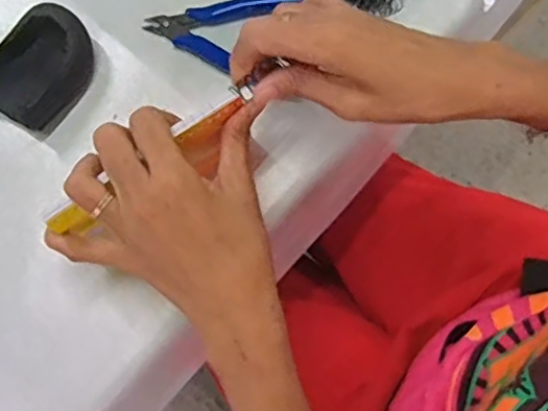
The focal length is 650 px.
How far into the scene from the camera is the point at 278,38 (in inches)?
13.46

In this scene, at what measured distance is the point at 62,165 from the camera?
0.45m

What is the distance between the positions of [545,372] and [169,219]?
0.666ft

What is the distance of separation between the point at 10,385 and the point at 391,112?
0.28 m

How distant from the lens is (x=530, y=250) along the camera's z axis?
56.7 centimetres

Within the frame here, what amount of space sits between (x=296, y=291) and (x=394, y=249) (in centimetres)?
10.2

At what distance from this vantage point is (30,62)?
0.45 meters

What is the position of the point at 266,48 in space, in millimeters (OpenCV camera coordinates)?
(-4, -87, 348)

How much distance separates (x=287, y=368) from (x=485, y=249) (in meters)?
0.30

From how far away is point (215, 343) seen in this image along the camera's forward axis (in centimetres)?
35.9

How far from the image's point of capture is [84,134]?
456 millimetres

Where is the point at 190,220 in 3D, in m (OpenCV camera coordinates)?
(-0.045, 0.007, 0.353)

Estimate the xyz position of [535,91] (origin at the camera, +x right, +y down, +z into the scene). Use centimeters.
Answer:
(14.3, -6.3, 34.7)

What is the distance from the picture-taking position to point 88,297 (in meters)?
0.43

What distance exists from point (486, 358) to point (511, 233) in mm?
193

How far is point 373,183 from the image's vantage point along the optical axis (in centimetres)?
64.9

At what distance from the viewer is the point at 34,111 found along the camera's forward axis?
450 millimetres
